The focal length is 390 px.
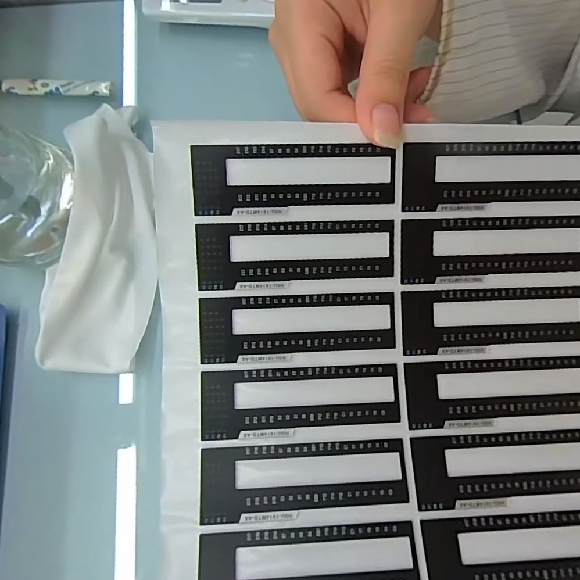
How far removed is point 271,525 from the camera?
161mm

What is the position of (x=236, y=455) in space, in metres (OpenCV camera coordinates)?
(-0.023, 0.071, 0.168)

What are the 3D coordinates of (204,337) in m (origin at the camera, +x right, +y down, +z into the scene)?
(-0.038, 0.021, 0.173)

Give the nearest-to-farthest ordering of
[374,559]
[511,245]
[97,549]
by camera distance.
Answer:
[374,559] → [511,245] → [97,549]

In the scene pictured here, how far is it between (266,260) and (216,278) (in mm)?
23

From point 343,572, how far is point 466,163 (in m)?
0.18

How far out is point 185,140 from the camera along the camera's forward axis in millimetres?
164

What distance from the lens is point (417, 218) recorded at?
0.18m

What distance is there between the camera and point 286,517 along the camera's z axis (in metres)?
0.16

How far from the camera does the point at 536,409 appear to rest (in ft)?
0.58

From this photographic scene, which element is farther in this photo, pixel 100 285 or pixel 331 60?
pixel 100 285

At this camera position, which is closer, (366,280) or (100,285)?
(366,280)

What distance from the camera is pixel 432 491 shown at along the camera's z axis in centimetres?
16.9

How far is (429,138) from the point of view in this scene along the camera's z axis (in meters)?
0.17

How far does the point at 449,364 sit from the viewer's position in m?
0.18

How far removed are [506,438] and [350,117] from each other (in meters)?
0.16

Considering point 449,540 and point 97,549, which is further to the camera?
point 97,549

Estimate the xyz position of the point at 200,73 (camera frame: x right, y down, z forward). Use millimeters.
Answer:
(-72, -174, 315)

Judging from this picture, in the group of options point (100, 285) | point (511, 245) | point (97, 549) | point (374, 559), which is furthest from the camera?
point (97, 549)

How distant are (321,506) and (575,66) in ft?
1.09

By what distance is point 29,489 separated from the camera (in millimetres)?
439

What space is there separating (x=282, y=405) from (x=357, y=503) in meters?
0.05

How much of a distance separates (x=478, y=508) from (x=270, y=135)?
18.1 centimetres
